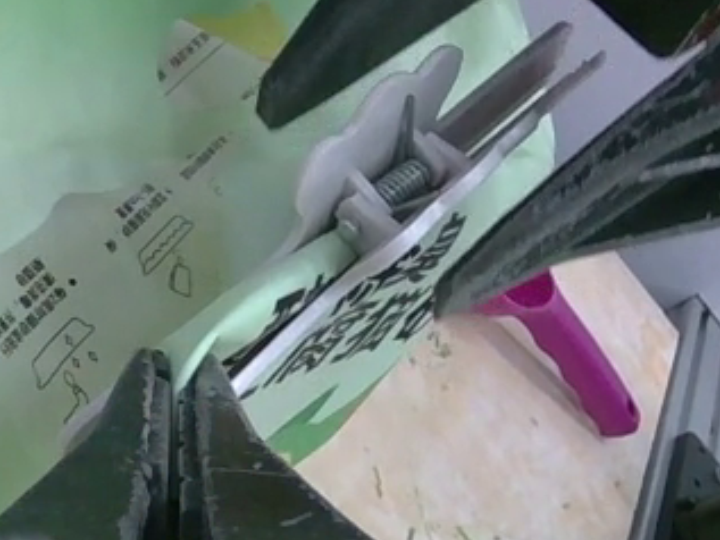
(1) distance from camera to the point at (614, 207) (centimetres)? No need to be exact. Answer in JSON.
Solution: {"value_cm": 19}
(2) distance from camera to the point at (37, 271) (centimetres)? No need to be exact. Answer in JSON.
Solution: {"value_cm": 19}
(3) How far away does the point at (187, 364) sit from the point where this was shot (centimetres)? No need to be exact. Answer in JSON.
Solution: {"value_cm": 14}
(4) The point at (123, 110) is how far from the camera (centimetres)? No need to be exact. Answer in JSON.
Solution: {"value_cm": 20}
(5) Where along the depth axis is the point at (82, 178), counting from the camera (centimetres)? No need to be exact. Answer in JSON.
Solution: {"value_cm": 20}
